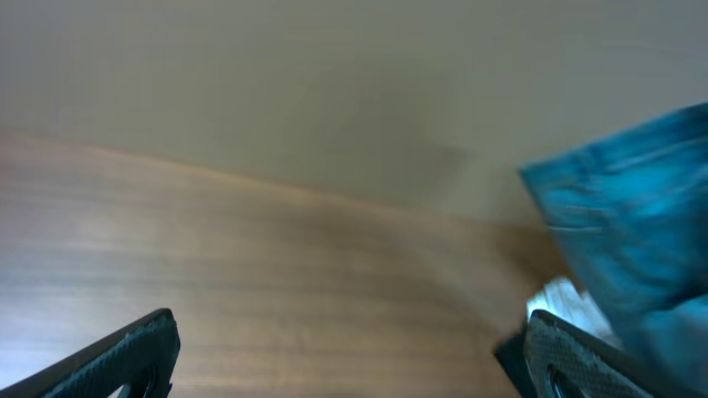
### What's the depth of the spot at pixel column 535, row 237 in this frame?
93.8 cm

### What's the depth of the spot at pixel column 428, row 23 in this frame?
47.8 cm

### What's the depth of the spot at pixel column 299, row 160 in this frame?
67.3 cm

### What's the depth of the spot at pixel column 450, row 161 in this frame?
70.5 cm

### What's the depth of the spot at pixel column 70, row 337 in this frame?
44.1 cm

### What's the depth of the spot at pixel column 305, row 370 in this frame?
52.3 cm

